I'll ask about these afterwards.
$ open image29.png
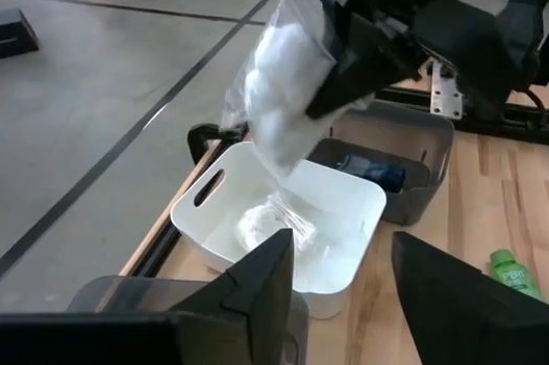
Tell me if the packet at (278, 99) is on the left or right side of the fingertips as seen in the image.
left
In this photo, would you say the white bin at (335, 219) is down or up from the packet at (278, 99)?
down
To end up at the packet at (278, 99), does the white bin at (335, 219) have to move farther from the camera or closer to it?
closer
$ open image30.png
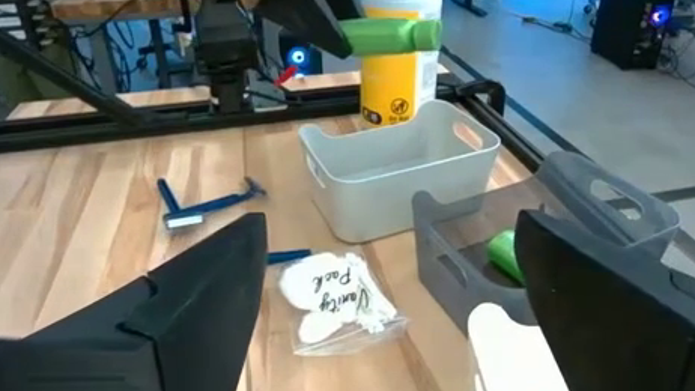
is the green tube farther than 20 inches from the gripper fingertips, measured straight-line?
nope
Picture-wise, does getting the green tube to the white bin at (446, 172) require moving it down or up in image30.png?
down
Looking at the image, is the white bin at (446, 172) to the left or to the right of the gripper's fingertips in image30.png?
right
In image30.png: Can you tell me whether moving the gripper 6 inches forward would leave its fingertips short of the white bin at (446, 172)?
yep
